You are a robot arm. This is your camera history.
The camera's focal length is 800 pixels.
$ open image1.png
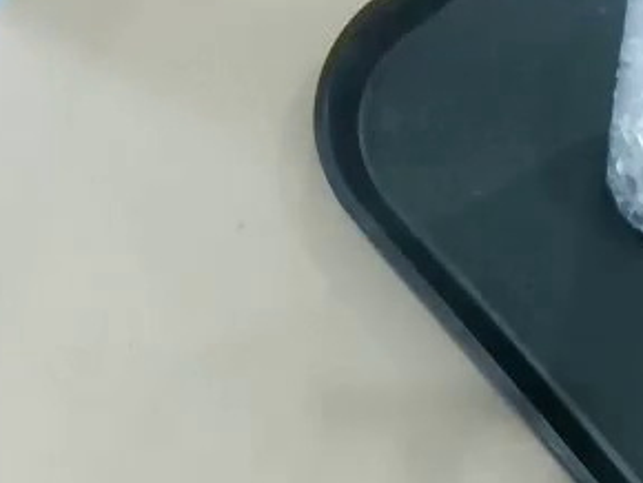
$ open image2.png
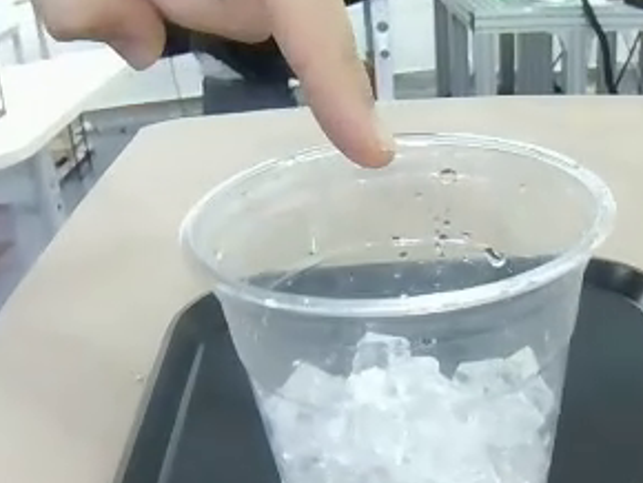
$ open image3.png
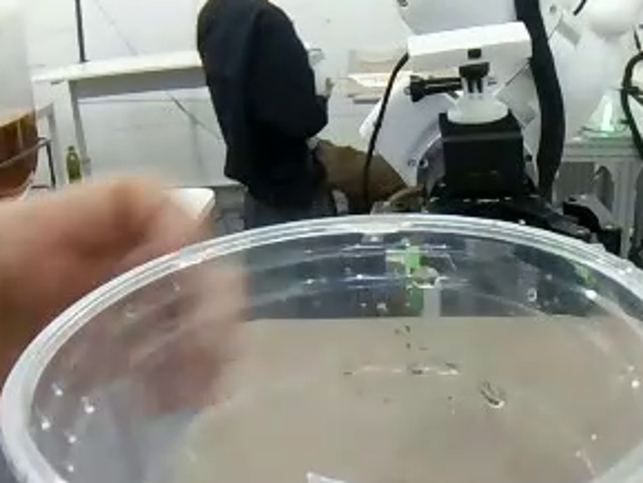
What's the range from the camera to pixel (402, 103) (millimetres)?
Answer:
It's about 528 mm away.
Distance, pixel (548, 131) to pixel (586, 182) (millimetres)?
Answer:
Somewhere around 2175 mm.
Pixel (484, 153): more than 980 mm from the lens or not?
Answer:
No
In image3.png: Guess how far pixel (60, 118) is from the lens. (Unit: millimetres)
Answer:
Close to 3481 mm.
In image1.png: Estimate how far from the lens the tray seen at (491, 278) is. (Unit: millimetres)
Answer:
I'd say 267 mm.
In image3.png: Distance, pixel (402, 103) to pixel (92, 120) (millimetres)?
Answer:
Looks like 3354 mm.
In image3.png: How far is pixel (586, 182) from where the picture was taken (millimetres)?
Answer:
Somewhere near 2619 mm.
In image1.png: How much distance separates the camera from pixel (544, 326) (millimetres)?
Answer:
Close to 259 mm.
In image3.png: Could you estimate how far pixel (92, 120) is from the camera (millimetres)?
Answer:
It's 3648 mm away.
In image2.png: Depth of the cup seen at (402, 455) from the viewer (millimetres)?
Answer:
Maybe 154 mm.
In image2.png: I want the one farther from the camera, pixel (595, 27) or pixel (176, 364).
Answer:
Pixel (595, 27) is more distant.
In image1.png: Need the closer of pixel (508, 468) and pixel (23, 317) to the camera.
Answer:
Pretty sure it's pixel (508, 468).
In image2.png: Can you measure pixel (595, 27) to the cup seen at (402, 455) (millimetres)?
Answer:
Straight line: 2236 mm.
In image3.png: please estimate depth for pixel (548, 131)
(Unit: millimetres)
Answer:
It's roughly 573 mm from the lens.
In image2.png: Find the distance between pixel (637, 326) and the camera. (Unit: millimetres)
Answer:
388 mm, roughly.
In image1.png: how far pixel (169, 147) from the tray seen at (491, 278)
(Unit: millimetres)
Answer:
Around 133 mm, point to point.
